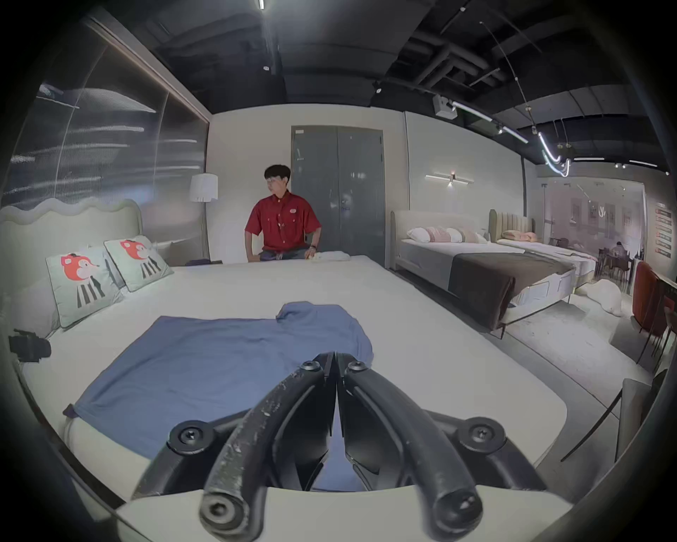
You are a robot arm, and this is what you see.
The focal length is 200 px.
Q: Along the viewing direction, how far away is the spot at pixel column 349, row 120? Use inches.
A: I'd estimate 102.3in.
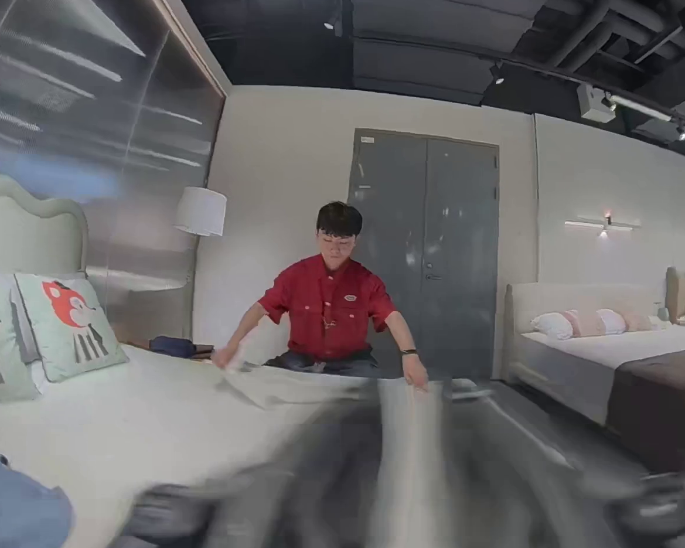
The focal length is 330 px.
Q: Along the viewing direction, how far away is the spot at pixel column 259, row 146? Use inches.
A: I'd estimate 119.0in.
